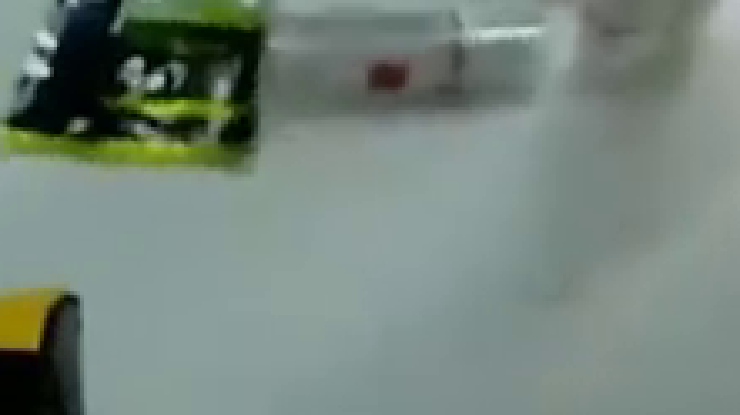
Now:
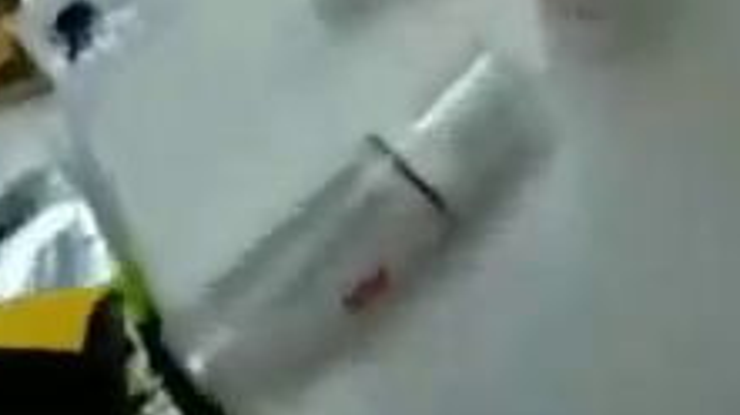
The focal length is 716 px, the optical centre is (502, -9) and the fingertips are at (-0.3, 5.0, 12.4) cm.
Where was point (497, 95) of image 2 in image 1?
[533, 47]
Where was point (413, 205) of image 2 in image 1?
[447, 50]
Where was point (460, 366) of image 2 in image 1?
[400, 156]
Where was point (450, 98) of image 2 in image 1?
[505, 32]
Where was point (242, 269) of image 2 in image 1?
[324, 20]
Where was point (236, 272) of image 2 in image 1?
[319, 19]
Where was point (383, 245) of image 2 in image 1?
[416, 53]
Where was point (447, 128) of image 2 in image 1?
[494, 42]
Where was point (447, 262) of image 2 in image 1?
[439, 111]
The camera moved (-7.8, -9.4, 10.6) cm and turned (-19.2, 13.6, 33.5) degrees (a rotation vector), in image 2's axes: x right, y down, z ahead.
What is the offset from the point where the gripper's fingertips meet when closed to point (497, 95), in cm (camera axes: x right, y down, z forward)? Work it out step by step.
Same point in image 1: (533, 47)
Lens distortion: small
With the camera's turn undone = (533, 47) rotated by (19.2, -13.6, -33.5) degrees = (324, -163)
Disparity in y = -163 − 95 = -258 px
Pixels from centre = -163 − (-9) = -154 px
Depth = (focal length × move down − pixels from centre × move ahead) / disparity = (716 × (-9.4) − (-154) × 10.6) / (-258) = (-6730.4 − (-1632.4)) / (-258) = -5098 / (-258) = 19.8 cm
Right of the camera = (x − centre x) × depth / focal length = (497 − 502) × 19.8 / 716 = -0.1 cm
Down from the camera = (y − centre y) × depth / focal length = (95 − (-9)) × 19.8 / 716 = 2.9 cm
From the fingertips = (right, down, depth) − fingertips = (-0.1, 2.9, 19.8) − (-0.3, 5.0, 12.4) = (0.2, -2.1, 7.4) cm
If I closed now, would that point be between the fingertips? no
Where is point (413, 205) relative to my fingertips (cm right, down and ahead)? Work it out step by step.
Same point in image 1: (447, 50)
Lens distortion: small
With the camera's turn undone = (447, 50) rotated by (19.2, -13.6, -33.5) degrees = (249, -110)
Disparity in y = -110 − 205 = -315 px
Pixels from centre = -110 − (-9) = -101 px
Depth = (focal length × move down − pixels from centre × move ahead) / disparity = (716 × (-9.4) − (-101) × 10.6) / (-315) = (-6730.4 − (-1070.6)) / (-315) = -5659.8 / (-315) = 18.0 cm
Right of the camera ≈ -2.3 cm
Down from the camera ≈ 5.6 cm
From the fingertips = (right, down, depth) − fingertips = (-2.3, 5.6, 18.0) − (-0.3, 5.0, 12.4) = (-2.0, 0.6, 5.6) cm
If I closed now, would that point be between the fingertips? no
